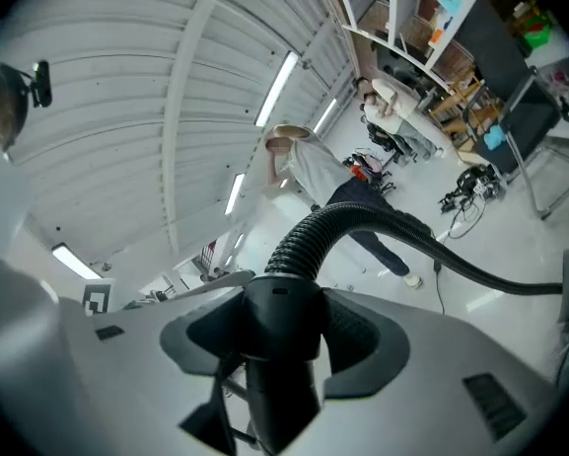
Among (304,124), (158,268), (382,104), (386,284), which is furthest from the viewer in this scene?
(304,124)

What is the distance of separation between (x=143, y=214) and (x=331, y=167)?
9.533 feet

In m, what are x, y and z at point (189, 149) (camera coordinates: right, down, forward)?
(-1.458, -1.188, 1.866)

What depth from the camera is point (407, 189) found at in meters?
2.14

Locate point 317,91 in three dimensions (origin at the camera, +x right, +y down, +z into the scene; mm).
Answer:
(892, -3568, 2978)

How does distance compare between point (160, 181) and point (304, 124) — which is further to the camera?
point (304, 124)

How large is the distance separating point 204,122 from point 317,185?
1971 mm

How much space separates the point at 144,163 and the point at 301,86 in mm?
3372

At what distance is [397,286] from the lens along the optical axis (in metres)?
1.09

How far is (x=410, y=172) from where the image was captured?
7.950 feet

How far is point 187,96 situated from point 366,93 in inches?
104.22

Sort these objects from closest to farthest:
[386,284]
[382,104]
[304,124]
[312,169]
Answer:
[312,169] → [386,284] → [382,104] → [304,124]

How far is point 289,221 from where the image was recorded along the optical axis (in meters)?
5.42

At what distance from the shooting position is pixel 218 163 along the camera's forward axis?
8.601 feet

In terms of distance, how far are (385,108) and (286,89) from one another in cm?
187.8

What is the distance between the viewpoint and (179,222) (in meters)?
2.84

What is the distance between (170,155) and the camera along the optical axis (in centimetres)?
151.2

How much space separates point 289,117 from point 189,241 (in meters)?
4.20

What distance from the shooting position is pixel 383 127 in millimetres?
2039

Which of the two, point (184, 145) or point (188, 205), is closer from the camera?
point (184, 145)

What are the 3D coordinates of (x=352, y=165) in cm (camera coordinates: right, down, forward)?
(152.2, -136.9, 298.1)

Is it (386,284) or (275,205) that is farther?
(275,205)

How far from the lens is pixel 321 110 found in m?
3.68
